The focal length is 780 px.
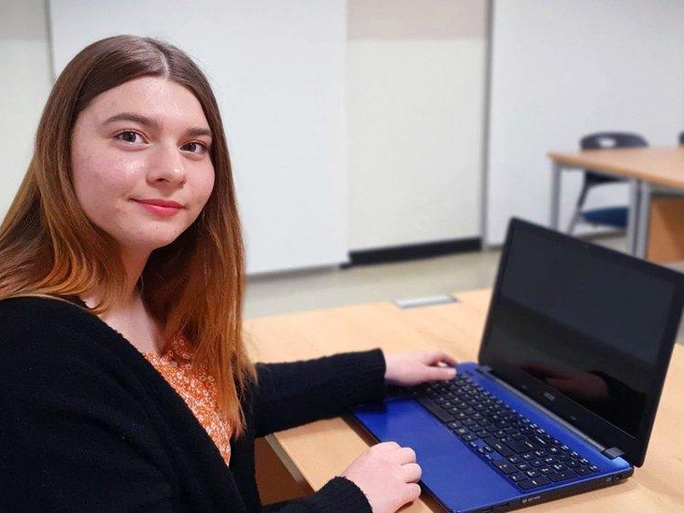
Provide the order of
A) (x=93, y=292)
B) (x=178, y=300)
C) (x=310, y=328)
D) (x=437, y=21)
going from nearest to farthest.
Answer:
(x=93, y=292) → (x=178, y=300) → (x=310, y=328) → (x=437, y=21)

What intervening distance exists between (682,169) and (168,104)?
299 centimetres

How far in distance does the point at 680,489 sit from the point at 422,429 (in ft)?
1.18

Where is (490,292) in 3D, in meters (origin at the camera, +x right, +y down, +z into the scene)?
(0.36, 0.09, 1.88)

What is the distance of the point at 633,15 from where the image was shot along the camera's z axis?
16.3 feet

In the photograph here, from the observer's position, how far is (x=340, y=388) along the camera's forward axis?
4.16 ft

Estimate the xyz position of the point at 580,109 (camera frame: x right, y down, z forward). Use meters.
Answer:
(1.54, -0.95, 5.01)

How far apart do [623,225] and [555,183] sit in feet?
1.32

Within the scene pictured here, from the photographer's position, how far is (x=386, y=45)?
439cm

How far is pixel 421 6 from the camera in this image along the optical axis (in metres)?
4.43

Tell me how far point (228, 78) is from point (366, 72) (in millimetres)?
829

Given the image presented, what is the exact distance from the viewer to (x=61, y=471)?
78 centimetres

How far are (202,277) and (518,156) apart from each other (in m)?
4.01

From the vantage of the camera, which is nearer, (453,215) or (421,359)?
(421,359)

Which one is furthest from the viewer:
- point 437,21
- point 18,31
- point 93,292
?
point 437,21

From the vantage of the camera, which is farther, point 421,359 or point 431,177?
point 431,177

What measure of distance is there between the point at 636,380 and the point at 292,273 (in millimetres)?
3540

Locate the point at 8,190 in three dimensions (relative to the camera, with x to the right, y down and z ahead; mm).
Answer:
(-1640, -327, 3824)

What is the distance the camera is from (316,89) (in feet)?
13.8

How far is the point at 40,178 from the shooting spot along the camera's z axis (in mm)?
922

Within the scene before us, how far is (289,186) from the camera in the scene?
4297mm

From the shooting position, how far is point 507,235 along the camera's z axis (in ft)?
4.48

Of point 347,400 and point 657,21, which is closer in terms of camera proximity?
point 347,400
